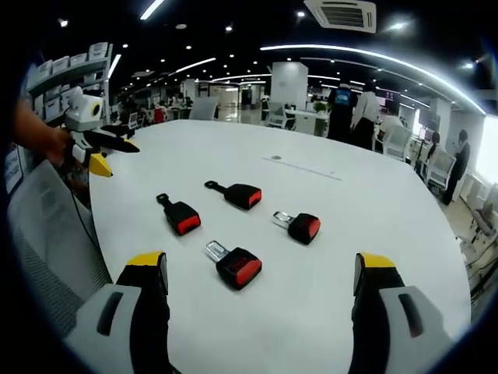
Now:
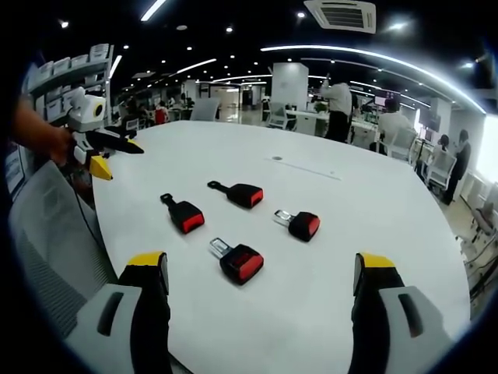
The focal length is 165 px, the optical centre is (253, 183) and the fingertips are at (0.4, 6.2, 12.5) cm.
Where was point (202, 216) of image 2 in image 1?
[198, 217]
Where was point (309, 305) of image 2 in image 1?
[309, 309]
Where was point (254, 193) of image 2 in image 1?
[253, 194]
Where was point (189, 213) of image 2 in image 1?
[185, 215]
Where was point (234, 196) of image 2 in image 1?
[232, 197]
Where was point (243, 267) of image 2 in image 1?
[240, 271]
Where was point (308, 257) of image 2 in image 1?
[307, 260]
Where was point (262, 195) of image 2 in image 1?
[260, 196]
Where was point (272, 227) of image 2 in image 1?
[271, 229]
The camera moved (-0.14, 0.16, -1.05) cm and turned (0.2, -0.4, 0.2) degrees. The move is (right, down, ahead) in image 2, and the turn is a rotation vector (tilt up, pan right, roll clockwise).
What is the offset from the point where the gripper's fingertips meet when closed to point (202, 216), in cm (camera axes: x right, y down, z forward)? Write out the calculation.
Match in image 1: (198, 217)
Lens distortion: small
Without the rotation = (198, 217) rotated by (-0.2, 0.4, -0.2) degrees = (199, 218)
Shift in x = 199 - 202 = -3 px, too small to triangulate
Depth: about 29.8 cm
Right of the camera: about -9.7 cm
Down from the camera: about 6.2 cm
Offset = (right, down, depth) - fingertips = (-9.7, 6.2, 29.8) - (0.4, 6.2, 12.5) = (-10.1, 0.0, 17.3) cm
Between the fingers? no
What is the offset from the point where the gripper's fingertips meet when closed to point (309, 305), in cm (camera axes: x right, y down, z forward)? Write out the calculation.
Match in image 1: (309, 309)
Lens distortion: too large to triangulate
Depth: about 16.5 cm
Right of the camera: about 7.4 cm
Down from the camera: about 16.1 cm
Offset = (right, down, depth) - fingertips = (7.4, 16.1, 16.5) - (0.4, 6.2, 12.5) = (7.0, 9.9, 4.0) cm
Between the fingers? no
